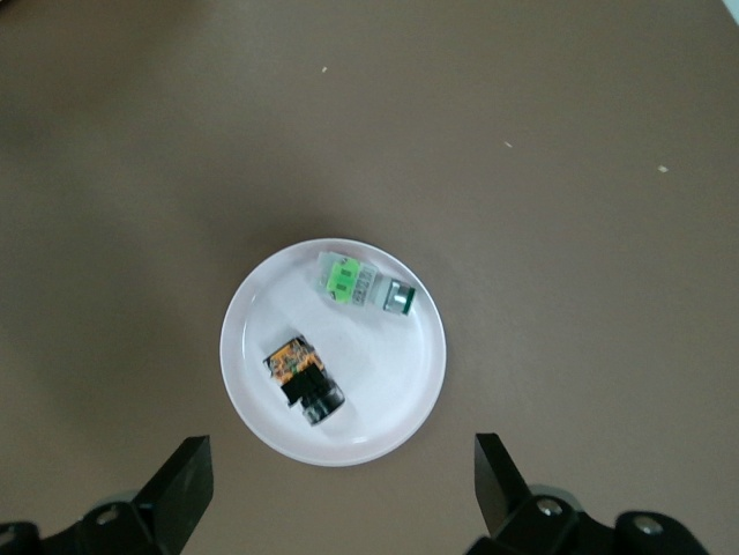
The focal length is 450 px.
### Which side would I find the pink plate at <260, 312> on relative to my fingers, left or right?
Compared with the jaws, the pink plate at <260, 312> is off to the left.

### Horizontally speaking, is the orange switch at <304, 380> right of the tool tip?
no

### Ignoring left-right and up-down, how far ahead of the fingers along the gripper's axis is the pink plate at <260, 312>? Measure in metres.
Counting only the direction the gripper points, the pink plate at <260, 312> is ahead of the jaw tips by 0.218 metres.

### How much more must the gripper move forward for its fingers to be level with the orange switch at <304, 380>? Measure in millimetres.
The forward distance from the fingertips along the gripper's pointing direction to the orange switch at <304, 380> is 185 millimetres.

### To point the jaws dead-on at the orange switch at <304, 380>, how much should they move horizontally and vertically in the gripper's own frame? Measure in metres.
The alignment correction needed for the orange switch at <304, 380> in gripper coordinates is 0.041 metres left and 0.042 metres down.

